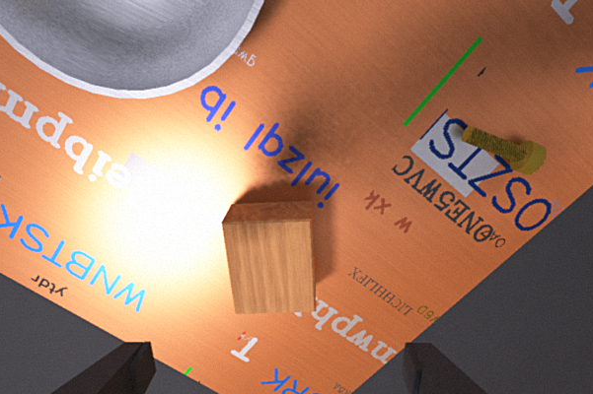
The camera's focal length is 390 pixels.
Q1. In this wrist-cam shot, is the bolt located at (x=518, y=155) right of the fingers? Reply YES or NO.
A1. YES

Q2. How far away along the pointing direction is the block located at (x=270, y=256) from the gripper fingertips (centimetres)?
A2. 6.2 cm

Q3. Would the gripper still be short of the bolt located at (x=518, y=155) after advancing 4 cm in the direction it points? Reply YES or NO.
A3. YES

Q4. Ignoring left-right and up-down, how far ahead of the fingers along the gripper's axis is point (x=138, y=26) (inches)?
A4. 3.2 in

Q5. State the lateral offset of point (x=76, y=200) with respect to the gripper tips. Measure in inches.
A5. left by 4.5 in

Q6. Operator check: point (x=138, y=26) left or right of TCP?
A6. left

